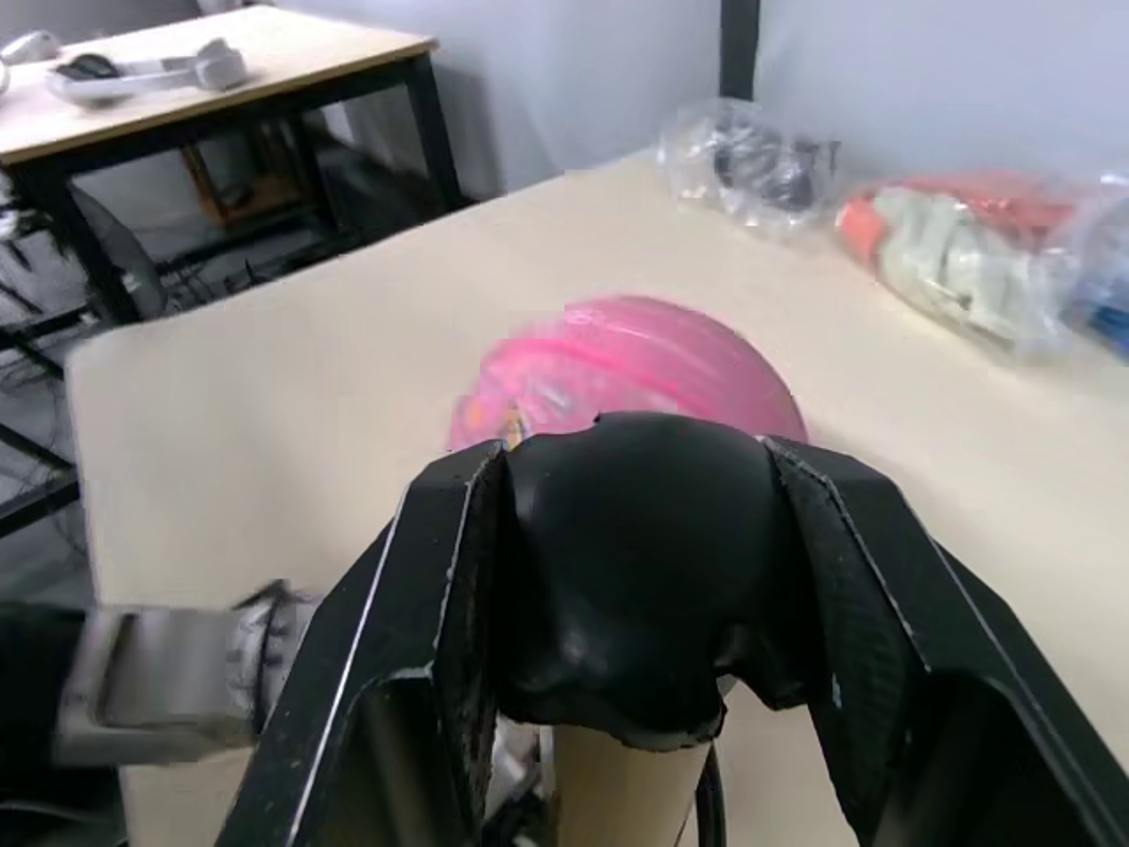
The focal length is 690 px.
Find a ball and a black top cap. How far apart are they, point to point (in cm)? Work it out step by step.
Ball: pixel (618, 362), depth: about 27.9 cm
Black top cap: pixel (625, 563), depth: about 7.4 cm
Gap in the image plane: about 4.0 cm
Depth gap = 27.9 - 7.4 = 20.5 cm
Distance = sqrt(gap in the image plane^2 + depth gap^2) = sqrt(4.0^2 + 20.5^2) = 20.9 cm
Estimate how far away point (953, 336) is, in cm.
53.4
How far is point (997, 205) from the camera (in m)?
0.55
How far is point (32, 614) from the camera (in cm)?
27.3
